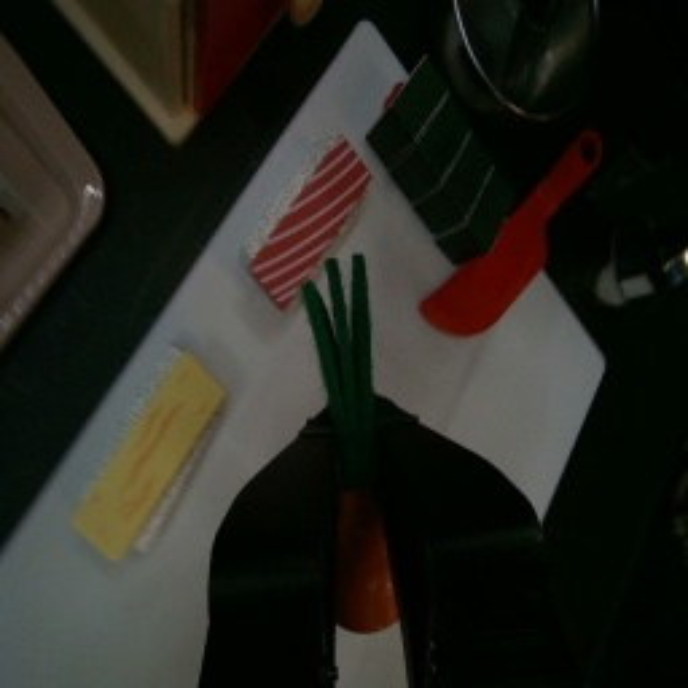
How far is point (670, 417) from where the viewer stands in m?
0.339

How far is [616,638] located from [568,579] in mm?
61

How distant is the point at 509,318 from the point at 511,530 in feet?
0.765

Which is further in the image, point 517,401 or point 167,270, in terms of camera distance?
point 517,401

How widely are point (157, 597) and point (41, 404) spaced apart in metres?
0.094

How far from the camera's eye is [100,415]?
0.210m

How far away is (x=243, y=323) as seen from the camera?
9.08 inches

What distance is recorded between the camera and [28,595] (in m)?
0.202

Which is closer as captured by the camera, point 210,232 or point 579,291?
point 210,232

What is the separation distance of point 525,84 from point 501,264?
0.088 metres

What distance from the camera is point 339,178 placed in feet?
0.697

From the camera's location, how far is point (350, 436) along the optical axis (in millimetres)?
107

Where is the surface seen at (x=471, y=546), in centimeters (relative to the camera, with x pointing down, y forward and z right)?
(2.5, 7.1, 2.2)

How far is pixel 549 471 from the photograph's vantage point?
299 mm

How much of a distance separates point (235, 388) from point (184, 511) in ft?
0.183

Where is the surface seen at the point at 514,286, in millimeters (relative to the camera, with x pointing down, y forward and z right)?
(-31, 285, 115)

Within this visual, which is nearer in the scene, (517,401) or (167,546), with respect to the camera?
(167,546)

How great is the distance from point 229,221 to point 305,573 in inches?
7.28

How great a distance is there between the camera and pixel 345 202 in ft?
0.702

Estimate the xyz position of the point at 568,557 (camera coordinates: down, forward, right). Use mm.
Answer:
(115, 305, 164)

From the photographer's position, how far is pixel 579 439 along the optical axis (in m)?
0.308
